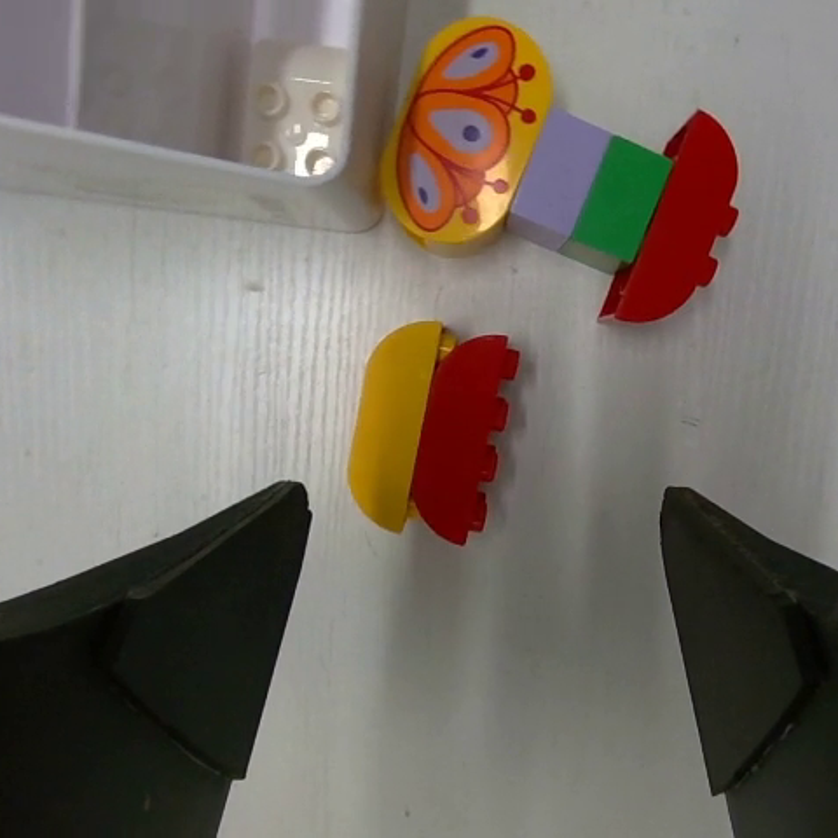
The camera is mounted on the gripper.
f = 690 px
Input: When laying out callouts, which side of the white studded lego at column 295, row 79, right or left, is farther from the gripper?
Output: left
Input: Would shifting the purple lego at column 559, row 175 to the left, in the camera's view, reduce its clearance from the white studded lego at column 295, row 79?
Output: yes
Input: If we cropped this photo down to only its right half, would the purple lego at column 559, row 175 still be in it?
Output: yes
